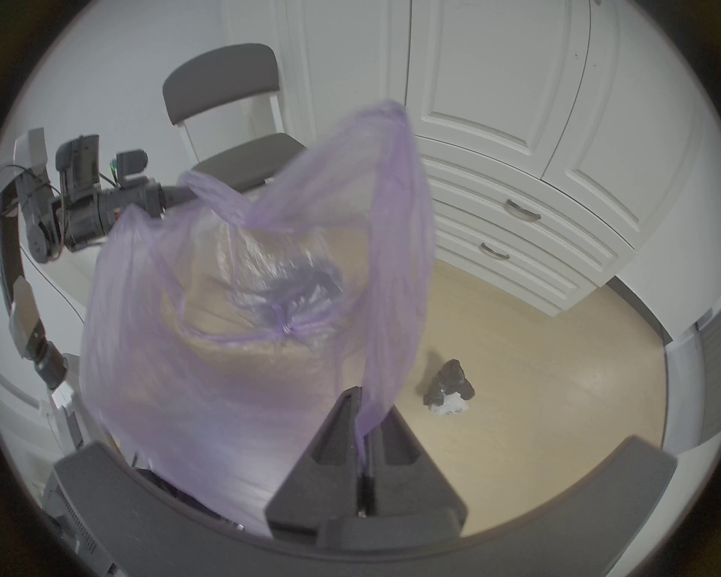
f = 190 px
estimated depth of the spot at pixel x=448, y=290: 69.2 cm
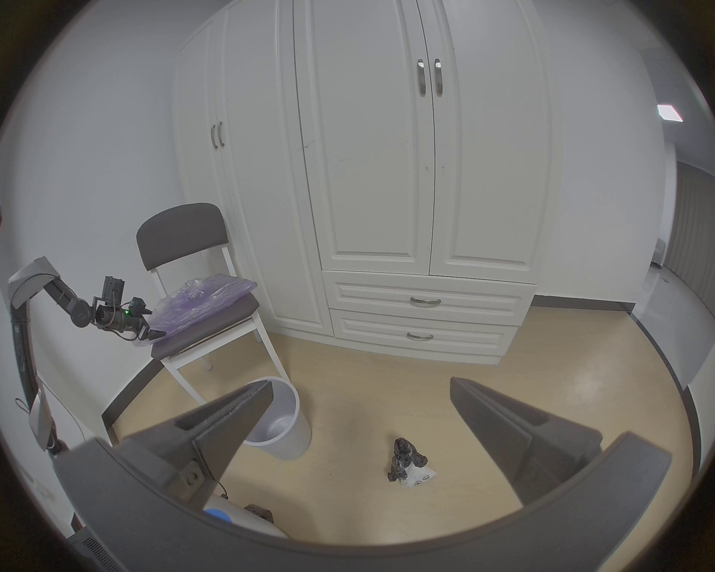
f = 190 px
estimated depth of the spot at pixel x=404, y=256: 62.5 cm
